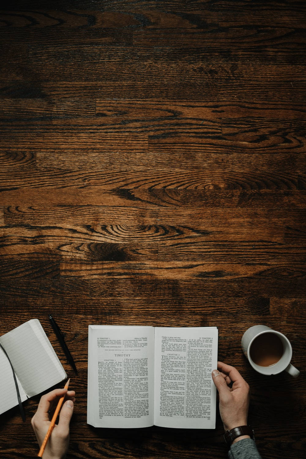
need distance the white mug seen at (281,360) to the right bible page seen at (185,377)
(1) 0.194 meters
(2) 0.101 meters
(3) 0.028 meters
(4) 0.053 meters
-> (1) 0.194 meters
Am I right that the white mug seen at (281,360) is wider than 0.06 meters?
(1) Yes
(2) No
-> (1) Yes
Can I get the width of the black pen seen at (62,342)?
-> 0.010 meters
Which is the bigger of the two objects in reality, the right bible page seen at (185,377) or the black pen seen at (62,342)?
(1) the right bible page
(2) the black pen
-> (1) the right bible page
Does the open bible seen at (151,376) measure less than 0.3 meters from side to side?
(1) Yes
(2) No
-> (1) Yes
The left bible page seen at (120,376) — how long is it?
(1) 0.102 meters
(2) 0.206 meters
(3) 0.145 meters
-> (2) 0.206 meters
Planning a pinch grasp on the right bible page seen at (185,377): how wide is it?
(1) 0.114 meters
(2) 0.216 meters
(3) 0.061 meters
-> (1) 0.114 meters
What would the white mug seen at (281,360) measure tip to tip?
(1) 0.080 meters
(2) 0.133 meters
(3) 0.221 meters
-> (2) 0.133 meters
